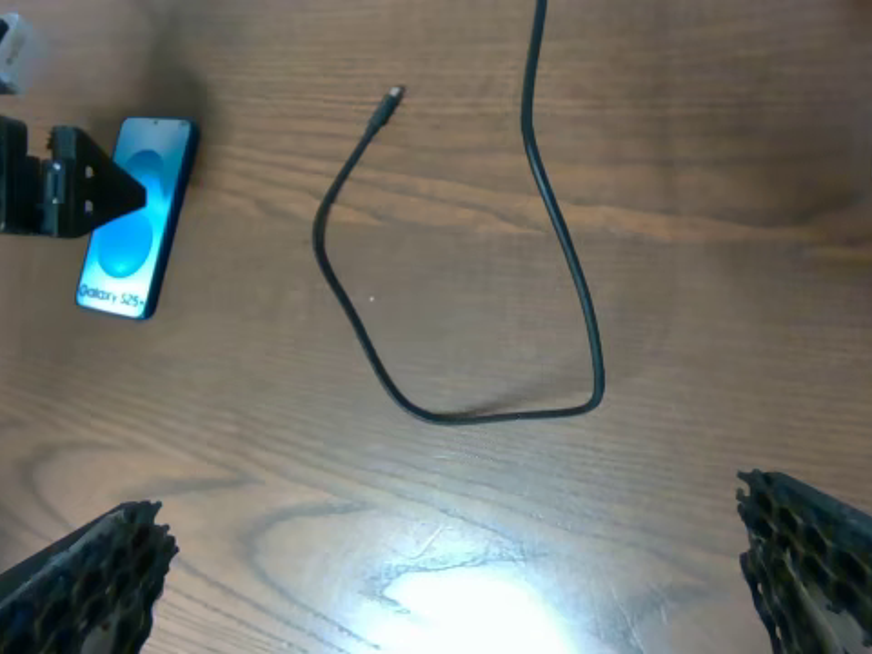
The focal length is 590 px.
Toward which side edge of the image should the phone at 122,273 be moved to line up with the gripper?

right

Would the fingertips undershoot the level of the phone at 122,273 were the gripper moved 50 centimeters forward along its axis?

nope

